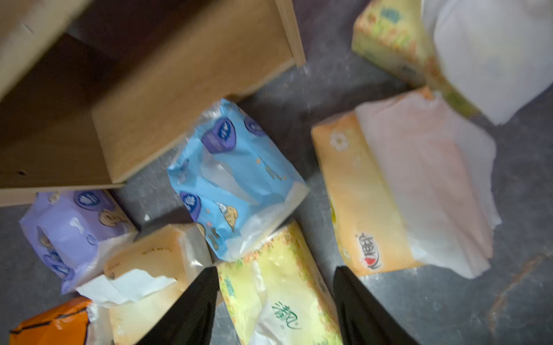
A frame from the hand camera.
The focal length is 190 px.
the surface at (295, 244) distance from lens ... 0.177 m
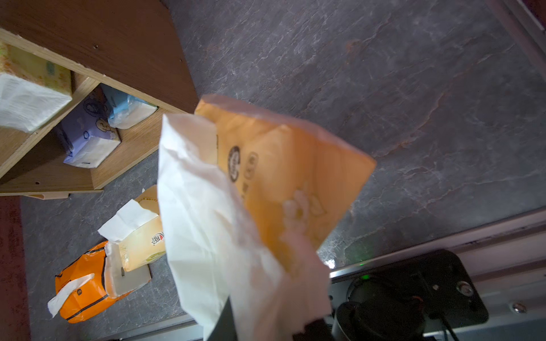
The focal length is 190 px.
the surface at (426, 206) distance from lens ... 0.232 m
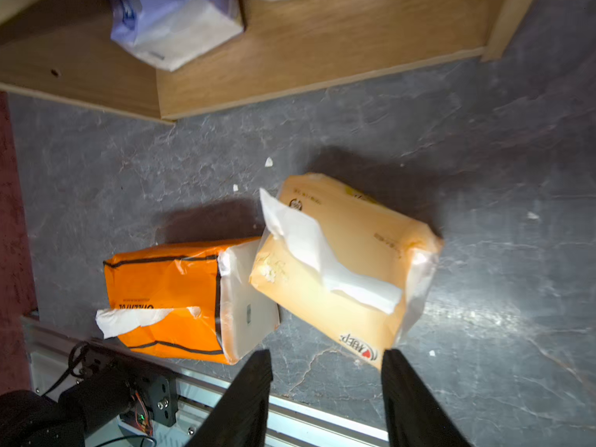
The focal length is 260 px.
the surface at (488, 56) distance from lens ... 0.163 m
